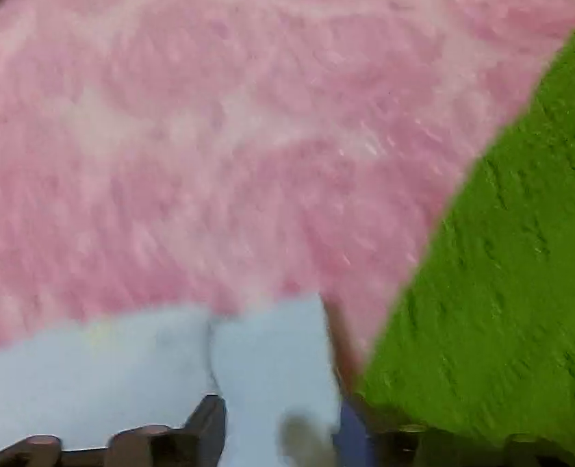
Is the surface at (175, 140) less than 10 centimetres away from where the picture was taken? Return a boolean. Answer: False
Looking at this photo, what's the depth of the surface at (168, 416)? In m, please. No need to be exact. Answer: 0.22 metres or so.
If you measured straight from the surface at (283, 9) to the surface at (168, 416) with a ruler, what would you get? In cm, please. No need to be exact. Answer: Approximately 27 centimetres.
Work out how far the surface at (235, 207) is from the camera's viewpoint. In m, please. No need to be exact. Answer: Around 0.27 metres.
